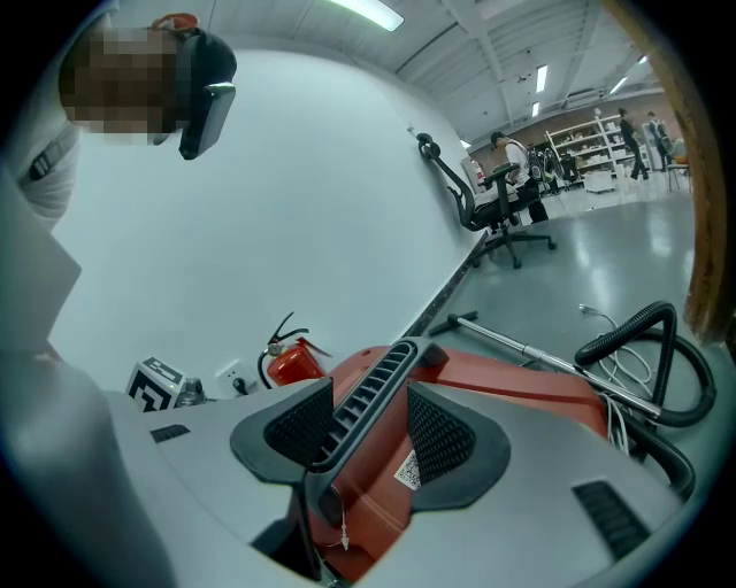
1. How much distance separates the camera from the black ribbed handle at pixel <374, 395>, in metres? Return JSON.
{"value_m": 0.101}
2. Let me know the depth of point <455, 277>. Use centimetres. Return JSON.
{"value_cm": 118.5}
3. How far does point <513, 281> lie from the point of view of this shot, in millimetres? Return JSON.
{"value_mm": 865}
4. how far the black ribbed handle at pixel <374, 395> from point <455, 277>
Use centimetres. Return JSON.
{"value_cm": 125.2}
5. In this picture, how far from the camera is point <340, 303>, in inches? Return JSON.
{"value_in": 25.1}
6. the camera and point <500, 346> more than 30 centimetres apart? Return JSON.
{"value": true}
